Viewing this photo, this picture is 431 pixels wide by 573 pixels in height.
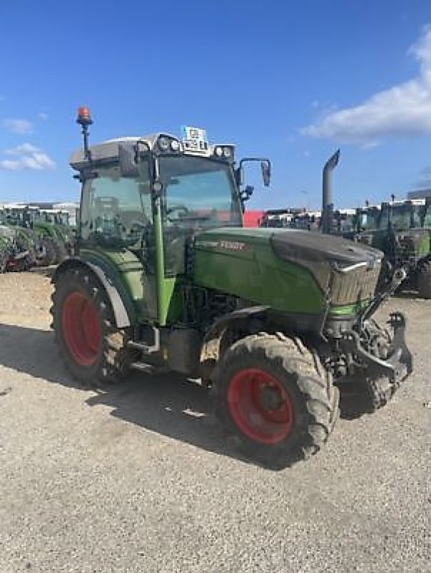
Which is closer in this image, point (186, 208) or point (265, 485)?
point (265, 485)

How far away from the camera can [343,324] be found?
3.96m

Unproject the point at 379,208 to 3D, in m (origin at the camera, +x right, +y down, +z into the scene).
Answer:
(4.26, -2.02, 13.81)

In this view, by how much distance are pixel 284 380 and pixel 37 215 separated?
1948 cm

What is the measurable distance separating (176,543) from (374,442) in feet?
6.09

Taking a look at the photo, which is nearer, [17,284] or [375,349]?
[375,349]

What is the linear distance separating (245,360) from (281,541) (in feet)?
4.12

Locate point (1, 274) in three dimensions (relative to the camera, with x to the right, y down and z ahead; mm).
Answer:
(-5774, -320, 14383)

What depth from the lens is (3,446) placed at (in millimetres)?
4137

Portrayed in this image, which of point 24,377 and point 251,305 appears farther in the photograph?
point 24,377

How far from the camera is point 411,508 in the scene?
321 centimetres

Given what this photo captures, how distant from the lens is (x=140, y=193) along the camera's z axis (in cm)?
479

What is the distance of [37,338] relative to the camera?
24.3ft

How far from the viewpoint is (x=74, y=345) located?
5.62 metres

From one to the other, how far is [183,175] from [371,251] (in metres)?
1.80

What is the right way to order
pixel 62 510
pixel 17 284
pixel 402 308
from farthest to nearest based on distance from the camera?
pixel 17 284, pixel 402 308, pixel 62 510

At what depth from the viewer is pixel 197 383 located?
531 centimetres

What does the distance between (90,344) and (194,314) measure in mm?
1431

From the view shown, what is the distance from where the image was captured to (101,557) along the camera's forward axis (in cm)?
282

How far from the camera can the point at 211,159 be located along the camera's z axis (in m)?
5.14

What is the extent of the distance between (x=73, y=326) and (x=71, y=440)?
1.68 metres

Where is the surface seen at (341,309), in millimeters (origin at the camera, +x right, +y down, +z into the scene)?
(938, 168, 3955)

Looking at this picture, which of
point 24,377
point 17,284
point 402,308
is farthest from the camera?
point 17,284
